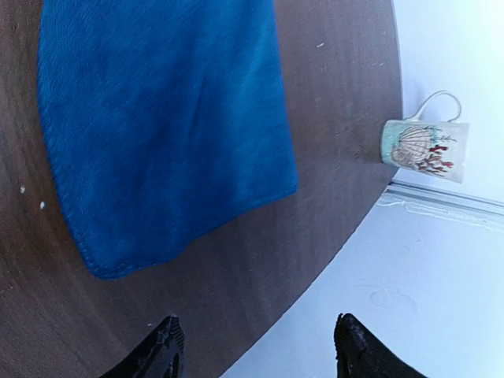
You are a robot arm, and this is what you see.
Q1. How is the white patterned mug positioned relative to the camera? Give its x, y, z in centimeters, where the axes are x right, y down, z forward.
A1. (24.6, -5.7, 32.9)

